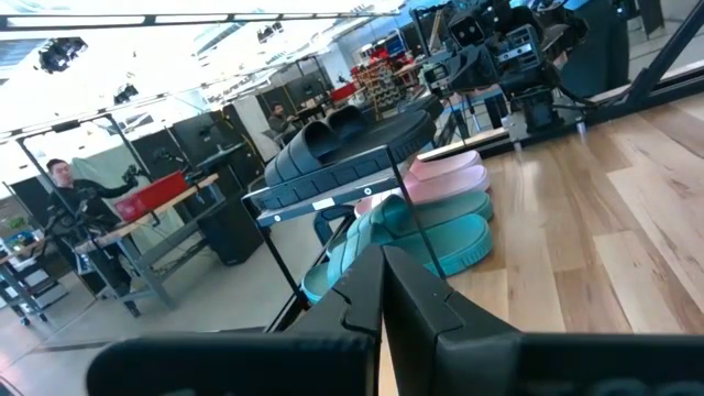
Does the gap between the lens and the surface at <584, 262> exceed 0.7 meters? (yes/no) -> No.
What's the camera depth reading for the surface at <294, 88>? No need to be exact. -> 4.6 meters.
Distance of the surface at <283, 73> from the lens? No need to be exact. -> 4.6 meters.
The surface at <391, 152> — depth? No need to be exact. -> 0.4 meters.
